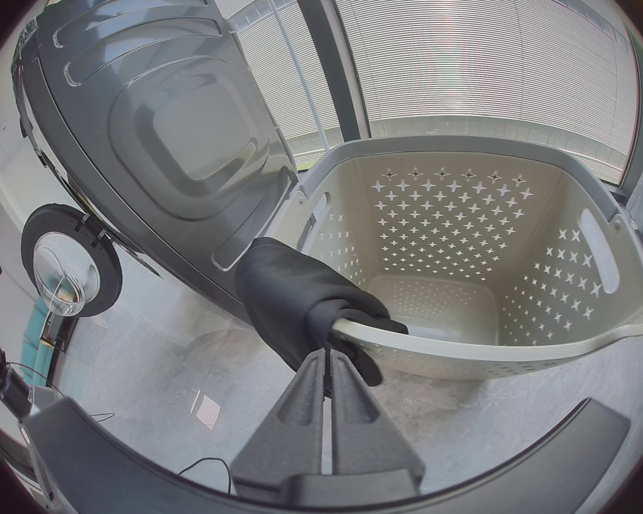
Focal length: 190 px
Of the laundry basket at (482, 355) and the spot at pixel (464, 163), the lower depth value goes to the laundry basket at (482, 355).
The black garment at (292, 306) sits 114 mm from the camera.
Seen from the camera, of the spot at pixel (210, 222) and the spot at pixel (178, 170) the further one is the spot at pixel (210, 222).
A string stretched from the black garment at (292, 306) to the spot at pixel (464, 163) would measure 288 mm.
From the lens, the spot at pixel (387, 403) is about 319 mm away.
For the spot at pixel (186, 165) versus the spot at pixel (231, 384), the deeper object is the spot at pixel (231, 384).
